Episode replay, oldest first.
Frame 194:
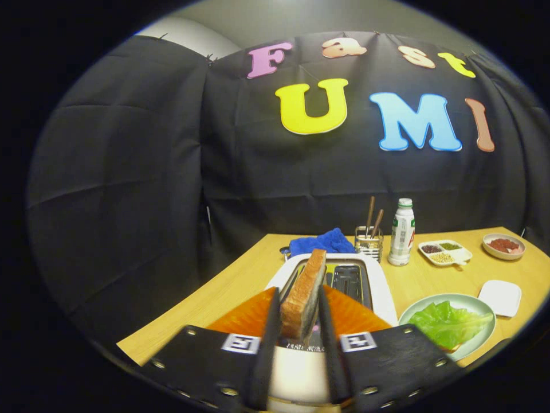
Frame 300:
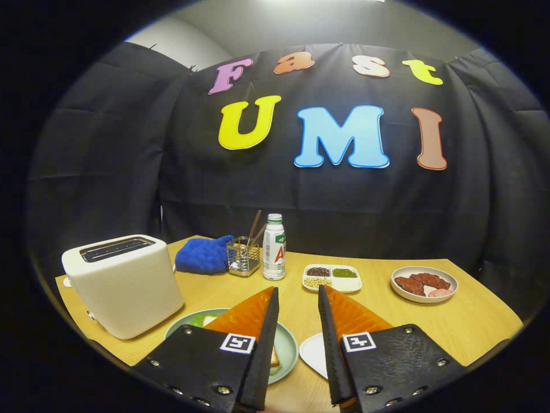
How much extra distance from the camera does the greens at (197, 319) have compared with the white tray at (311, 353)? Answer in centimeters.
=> About 6.0 centimetres.
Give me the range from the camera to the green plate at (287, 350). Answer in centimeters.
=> About 20.0 centimetres.
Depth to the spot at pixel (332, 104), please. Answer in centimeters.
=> About 63.6 centimetres.
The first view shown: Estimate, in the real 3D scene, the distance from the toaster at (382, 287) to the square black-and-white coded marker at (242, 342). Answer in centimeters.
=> About 14.4 centimetres.
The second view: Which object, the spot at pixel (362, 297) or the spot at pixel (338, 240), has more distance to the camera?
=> The spot at pixel (338, 240).
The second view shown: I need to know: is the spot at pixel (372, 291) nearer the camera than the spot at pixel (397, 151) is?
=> Yep.
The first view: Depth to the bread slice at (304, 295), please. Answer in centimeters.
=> About 10.6 centimetres.
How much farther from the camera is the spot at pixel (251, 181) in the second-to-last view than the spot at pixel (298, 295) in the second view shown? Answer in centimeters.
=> 43.5 centimetres.
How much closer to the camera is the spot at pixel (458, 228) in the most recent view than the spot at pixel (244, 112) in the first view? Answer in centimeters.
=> 30.6 centimetres.
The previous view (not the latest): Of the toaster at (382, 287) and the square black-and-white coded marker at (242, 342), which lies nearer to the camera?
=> The square black-and-white coded marker.
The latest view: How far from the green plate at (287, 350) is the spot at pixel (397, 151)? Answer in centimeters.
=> About 74.1 centimetres.
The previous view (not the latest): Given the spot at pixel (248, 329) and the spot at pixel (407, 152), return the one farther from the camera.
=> The spot at pixel (407, 152).
